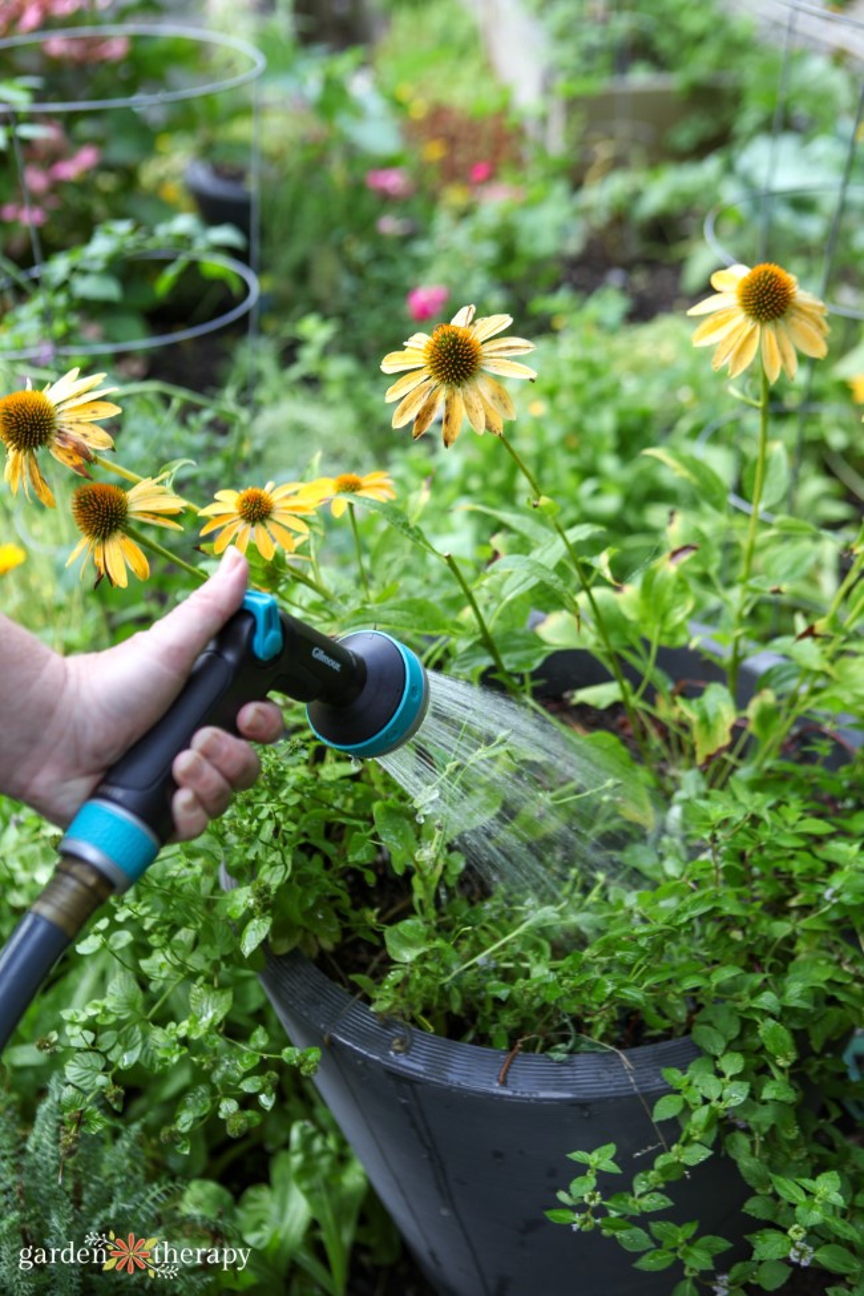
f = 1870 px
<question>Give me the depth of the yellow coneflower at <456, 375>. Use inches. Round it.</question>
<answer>About 41in</answer>
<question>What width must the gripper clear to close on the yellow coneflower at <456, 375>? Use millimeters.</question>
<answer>About 88mm</answer>
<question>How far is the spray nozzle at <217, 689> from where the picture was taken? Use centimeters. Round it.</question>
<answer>About 96cm</answer>
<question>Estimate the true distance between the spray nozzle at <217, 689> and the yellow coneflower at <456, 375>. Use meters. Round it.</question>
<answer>About 0.23m</answer>
